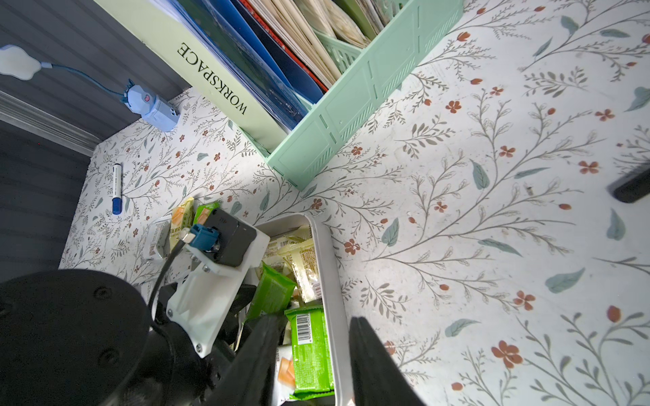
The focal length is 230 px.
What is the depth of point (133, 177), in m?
0.57
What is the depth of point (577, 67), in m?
0.25
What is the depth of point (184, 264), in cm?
40.0
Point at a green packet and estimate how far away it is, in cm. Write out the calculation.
Pixel: (310, 343)
Opposite edges: (292, 354), (329, 350)
Span in pixels = sqrt((329 - 292)**2 + (354 - 350)**2) = 37 px
Real span ~ 3.7 cm
Distance from the camera = focal length * real span / span in pixels = 230 * 3.7 / 37 = 23.0 cm
